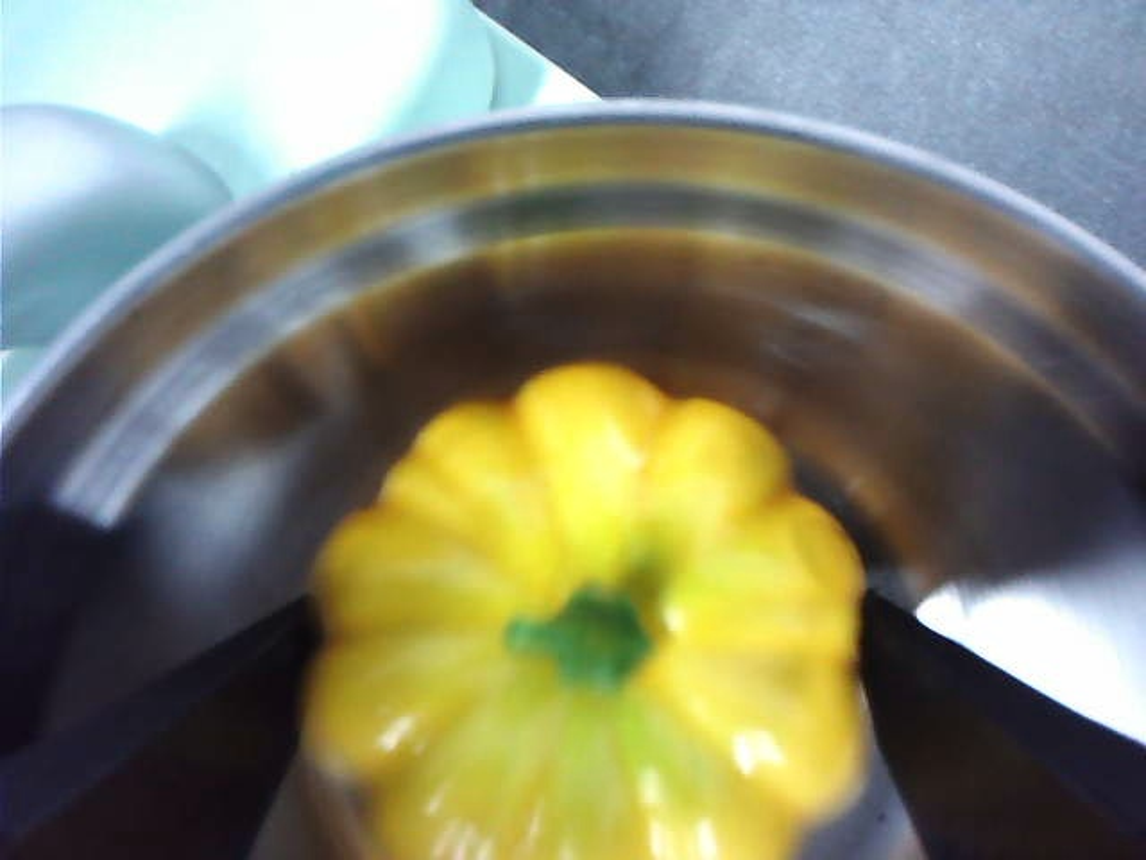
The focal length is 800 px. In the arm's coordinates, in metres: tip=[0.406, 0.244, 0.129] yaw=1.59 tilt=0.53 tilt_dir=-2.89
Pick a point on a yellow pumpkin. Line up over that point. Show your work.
Yellow pumpkin: at (591, 619)
Going straight down, the gripper lands at: (593, 621)
Offset right in the image ≈ 0.004 m
Offset up in the image ≈ 0.003 m
Image right, in the arm's axes = (cos(yaw), sin(yaw)) = (cos(1.59), sin(1.59)) = (-0.019, 1.000)
Image up, in the arm's axes = (-sin(yaw), cos(yaw)) = (-1.000, -0.019)
Move = offset right × image right + offset up × image up = 0.004 × (-0.019, 1.000) + 0.003 × (-1.000, -0.019) = (-0.003, 0.004) m
New position = tip + move = (0.406, 0.244) + (-0.003, 0.004) = (0.403, 0.248) m
Length of the move = √((-0.003)² + 0.004²) = 0.005 m
Lined up before moving (within 0.02 m)? 0.005 < 0.02, so yes
